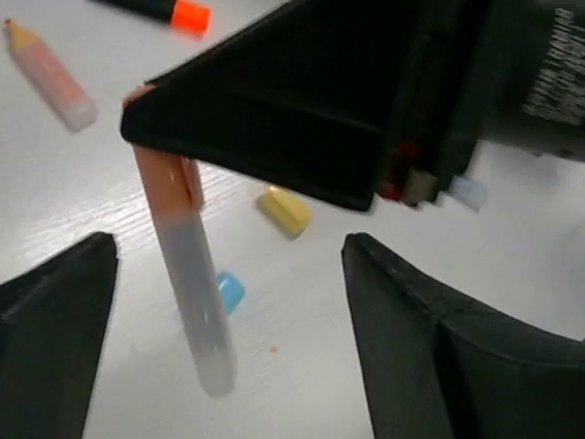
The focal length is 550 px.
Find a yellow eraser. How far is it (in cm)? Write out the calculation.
Position in the image: (278, 203)
Endpoints: (265, 190), (305, 226)
Span in pixels = √((305 − 265)² + (226 − 190)²) = 54 px
Real span ≈ 4.2 cm
Distance = focal length × real span ÷ span in pixels = 550 × 4.2 ÷ 54 = 42.8 cm
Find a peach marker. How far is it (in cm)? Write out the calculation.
Position in the image: (40, 64)
Endpoints: (5, 21), (88, 124)
Span in pixels = √((88 − 5)² + (124 − 21)²) = 132 px
Real span ≈ 10.4 cm
Distance = focal length × real span ÷ span in pixels = 550 × 10.4 ÷ 132 = 43.3 cm
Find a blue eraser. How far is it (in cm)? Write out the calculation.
Position in the image: (232, 289)
Endpoints: (227, 271), (236, 306)
Span in pixels = √((236 − 227)² + (306 − 271)²) = 36 px
Real span ≈ 2.5 cm
Distance = focal length × real span ÷ span in pixels = 550 × 2.5 ÷ 36 = 38.2 cm
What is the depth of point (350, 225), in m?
0.454
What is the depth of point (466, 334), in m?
0.076
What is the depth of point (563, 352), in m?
0.064
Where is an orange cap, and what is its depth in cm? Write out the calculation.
Position in the image: (192, 15)
Endpoints: (174, 11), (208, 22)
Span in pixels = √((208 − 174)² + (22 − 11)²) = 36 px
Real span ≈ 3.1 cm
Distance = focal length × real span ÷ span in pixels = 550 × 3.1 ÷ 36 = 47.4 cm
